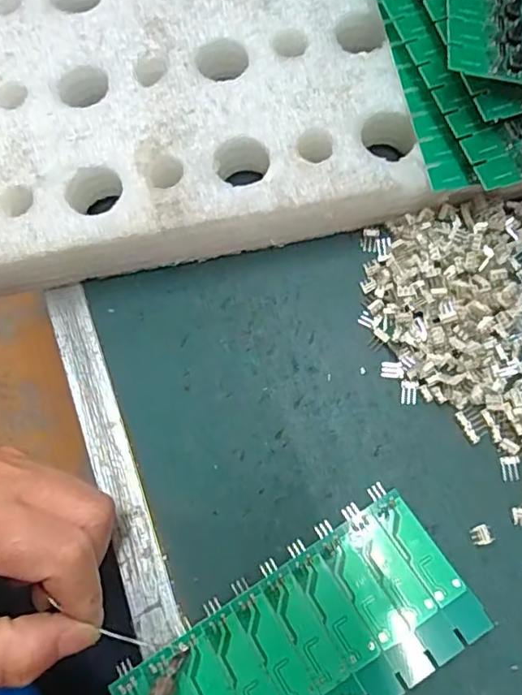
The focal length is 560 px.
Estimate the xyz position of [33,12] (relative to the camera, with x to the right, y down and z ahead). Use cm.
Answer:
(-11.7, -17.2, 30.1)

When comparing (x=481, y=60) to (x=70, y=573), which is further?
(x=481, y=60)

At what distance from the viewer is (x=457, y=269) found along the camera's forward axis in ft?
0.85

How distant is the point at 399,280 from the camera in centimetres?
25.9

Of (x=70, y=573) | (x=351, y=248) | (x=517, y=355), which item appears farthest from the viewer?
(x=351, y=248)

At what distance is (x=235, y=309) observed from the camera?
0.28 metres

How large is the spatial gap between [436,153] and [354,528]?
17.1cm

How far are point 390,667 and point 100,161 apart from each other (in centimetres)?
25.2

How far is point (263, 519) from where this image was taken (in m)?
0.24

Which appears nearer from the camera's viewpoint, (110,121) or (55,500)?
(55,500)

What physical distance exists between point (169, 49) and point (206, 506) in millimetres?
223

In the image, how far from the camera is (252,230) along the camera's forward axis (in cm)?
26.6

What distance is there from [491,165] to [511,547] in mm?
162

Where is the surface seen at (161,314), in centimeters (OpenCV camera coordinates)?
(-4.8, -1.5, 28.0)

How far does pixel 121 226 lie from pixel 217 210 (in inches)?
1.72

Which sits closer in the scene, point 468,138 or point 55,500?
point 55,500

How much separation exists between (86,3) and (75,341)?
179mm

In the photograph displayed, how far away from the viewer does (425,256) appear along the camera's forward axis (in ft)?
0.86

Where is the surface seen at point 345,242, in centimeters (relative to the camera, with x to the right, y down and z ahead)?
(4.3, -5.2, 28.4)

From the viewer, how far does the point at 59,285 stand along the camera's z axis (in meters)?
0.28

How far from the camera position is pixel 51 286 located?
11.14 inches

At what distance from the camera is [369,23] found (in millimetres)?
283

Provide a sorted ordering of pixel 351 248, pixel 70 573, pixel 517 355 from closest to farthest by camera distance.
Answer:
1. pixel 70 573
2. pixel 517 355
3. pixel 351 248
